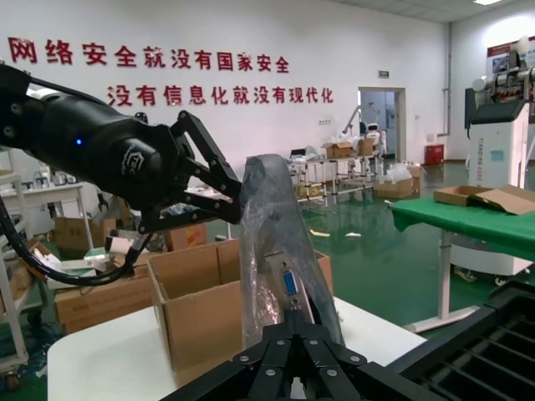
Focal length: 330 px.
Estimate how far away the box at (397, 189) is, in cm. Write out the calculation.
Real span: about 55.1 cm
Edge pixels: (373, 192), (411, 188)
Apparent span = sqrt((411 - 373)^2 + (192 - 188)^2) = 38 px
Distance from the camera = focal length * real span / apparent span = 330 * 55.1 / 38 = 478.5 cm
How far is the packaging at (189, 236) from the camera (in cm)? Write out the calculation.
Real span: about 26.3 cm
Edge pixels: (164, 241), (206, 233)
Apparent span = sqrt((206 - 164)^2 + (241 - 233)^2) = 43 px
Distance from the camera = focal length * real span / apparent span = 330 * 26.3 / 43 = 201.8 cm
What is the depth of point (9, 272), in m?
1.61
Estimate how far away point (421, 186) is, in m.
5.34
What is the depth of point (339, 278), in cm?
256.7
